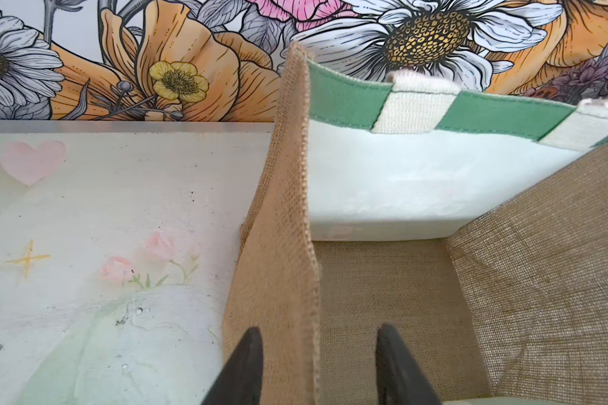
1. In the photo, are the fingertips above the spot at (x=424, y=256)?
no
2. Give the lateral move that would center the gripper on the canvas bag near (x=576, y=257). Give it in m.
0.197 metres right
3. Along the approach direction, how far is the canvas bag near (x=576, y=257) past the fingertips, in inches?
~5.3 inches
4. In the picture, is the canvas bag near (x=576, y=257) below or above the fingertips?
above
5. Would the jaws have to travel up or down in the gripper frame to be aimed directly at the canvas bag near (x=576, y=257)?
down
